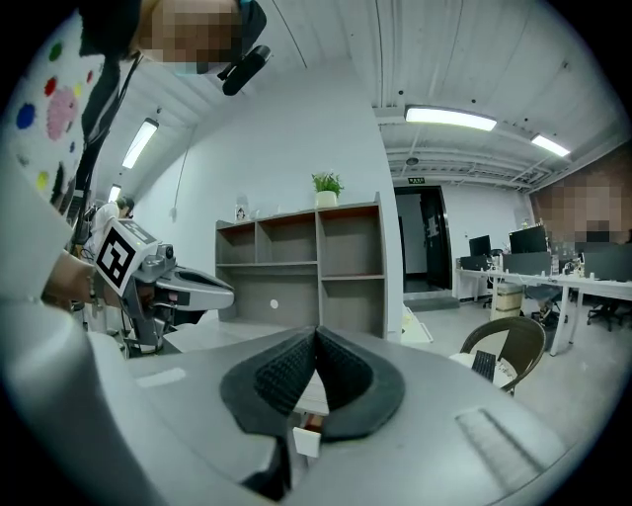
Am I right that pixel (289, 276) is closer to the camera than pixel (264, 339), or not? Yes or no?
no
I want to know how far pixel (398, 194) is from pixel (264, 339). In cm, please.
It's about 418.6 cm.
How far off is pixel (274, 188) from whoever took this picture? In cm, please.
The camera is 81.5 cm from pixel (274, 188).
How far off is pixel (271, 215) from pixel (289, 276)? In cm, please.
Around 32.2 cm, point to point.
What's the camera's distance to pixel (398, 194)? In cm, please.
About 336.9 cm from the camera.
